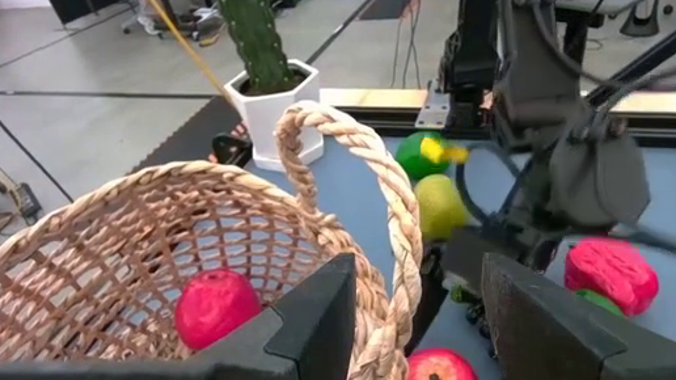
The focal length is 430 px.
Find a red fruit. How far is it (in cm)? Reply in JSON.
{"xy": [218, 304], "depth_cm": 39.8}
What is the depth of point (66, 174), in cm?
246.4
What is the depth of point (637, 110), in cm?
71.4
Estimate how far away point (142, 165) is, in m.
2.421
